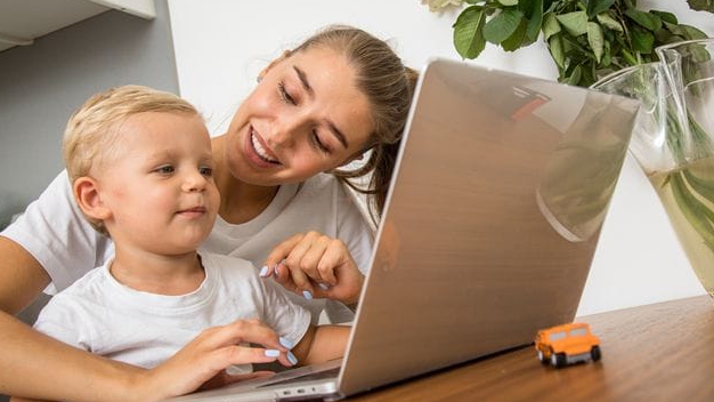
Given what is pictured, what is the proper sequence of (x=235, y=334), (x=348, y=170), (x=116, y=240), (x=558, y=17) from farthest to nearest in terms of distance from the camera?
(x=348, y=170), (x=558, y=17), (x=116, y=240), (x=235, y=334)

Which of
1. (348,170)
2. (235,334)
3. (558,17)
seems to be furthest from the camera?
(348,170)

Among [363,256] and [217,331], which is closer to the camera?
[217,331]

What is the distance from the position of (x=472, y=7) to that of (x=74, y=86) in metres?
1.20

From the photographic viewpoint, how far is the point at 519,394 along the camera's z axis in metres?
0.46

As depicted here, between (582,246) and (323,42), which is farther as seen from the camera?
(323,42)

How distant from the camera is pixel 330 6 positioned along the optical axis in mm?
1632

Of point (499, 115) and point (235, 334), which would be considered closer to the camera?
point (499, 115)

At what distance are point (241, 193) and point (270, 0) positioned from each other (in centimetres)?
69

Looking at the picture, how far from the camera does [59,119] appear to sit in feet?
6.28

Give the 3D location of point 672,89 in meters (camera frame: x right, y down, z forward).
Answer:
(0.40, -0.14, 0.89)

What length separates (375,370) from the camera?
0.51 m

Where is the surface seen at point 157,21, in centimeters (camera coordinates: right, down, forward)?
(-54, -49, 190)

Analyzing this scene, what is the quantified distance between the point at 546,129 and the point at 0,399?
1.44 meters

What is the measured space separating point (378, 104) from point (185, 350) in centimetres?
59

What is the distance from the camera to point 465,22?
1195 millimetres

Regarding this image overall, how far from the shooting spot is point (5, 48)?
6.38 ft

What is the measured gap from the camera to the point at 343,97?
1.07 metres

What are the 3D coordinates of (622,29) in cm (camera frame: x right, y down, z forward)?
(42, -27, 111)

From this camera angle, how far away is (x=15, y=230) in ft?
3.26

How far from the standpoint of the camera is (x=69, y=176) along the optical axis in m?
0.96

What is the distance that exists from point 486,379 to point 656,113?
513mm

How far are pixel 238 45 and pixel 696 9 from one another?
109cm
